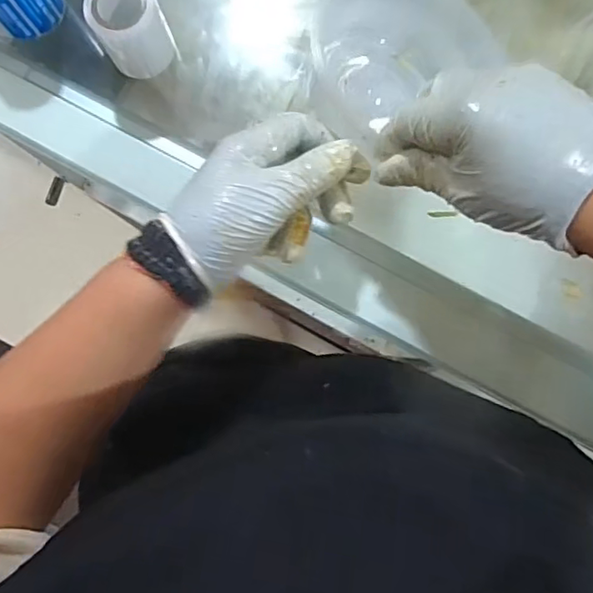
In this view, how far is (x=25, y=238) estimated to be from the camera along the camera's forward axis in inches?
56.74

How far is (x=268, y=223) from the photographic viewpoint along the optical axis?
32.4 centimetres

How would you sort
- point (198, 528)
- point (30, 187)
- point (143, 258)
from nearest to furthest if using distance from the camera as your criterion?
point (198, 528) → point (143, 258) → point (30, 187)

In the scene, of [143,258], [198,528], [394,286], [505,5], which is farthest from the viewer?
[505,5]

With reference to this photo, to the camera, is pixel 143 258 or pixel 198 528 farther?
pixel 143 258

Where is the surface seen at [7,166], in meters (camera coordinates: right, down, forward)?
(-0.718, -0.324, 1.414)

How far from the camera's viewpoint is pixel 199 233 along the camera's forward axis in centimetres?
31.5

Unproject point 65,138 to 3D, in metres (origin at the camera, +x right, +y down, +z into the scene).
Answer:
(-0.174, -0.120, 0.430)

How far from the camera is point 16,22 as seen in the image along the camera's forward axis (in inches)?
16.12

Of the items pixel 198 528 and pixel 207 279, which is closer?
pixel 198 528

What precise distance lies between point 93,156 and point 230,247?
0.18 metres

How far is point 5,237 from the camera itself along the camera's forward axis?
1.44 metres

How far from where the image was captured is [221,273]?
0.33 m

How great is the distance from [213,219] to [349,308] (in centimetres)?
13.8

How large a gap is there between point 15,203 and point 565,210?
144.3 centimetres

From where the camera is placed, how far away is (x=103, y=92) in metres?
0.45

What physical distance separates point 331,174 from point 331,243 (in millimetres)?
100

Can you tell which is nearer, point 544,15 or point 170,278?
point 170,278

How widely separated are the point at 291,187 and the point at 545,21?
1.363 ft

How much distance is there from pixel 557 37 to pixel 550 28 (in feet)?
0.04

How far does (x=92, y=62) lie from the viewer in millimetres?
443

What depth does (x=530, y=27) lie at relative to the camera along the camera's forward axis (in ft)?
1.89

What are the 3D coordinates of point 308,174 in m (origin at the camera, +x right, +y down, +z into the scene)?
(0.006, -0.069, 0.327)
